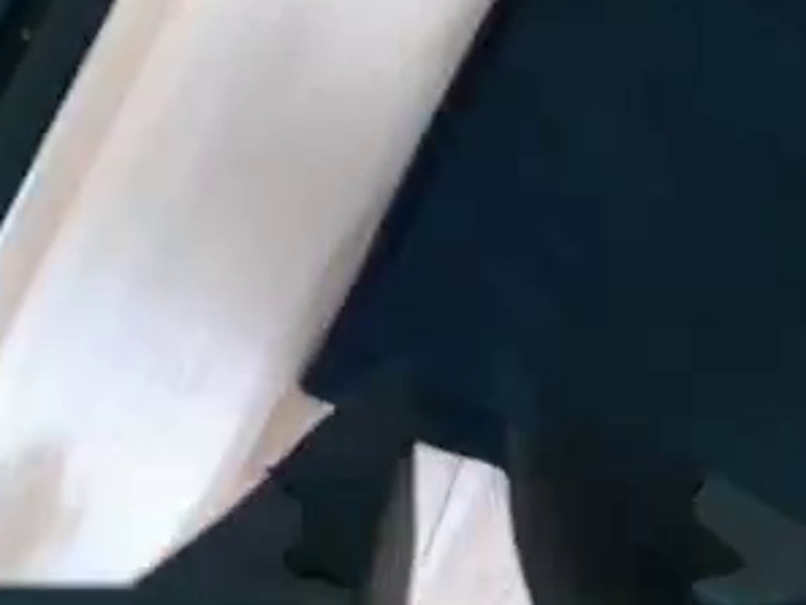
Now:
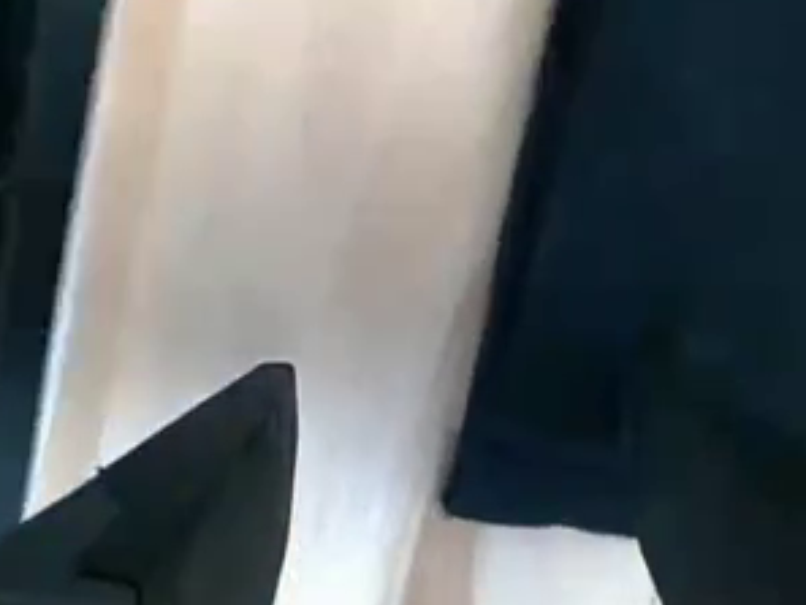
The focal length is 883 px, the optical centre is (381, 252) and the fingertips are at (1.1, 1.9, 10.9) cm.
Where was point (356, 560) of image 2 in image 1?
[217, 421]
